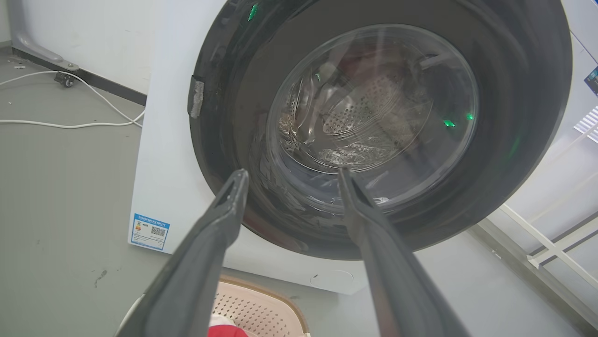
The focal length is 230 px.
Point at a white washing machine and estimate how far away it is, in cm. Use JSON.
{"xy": [260, 41], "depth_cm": 25.9}
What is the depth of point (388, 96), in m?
0.375
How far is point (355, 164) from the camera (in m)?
0.456
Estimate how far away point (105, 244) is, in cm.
52.3
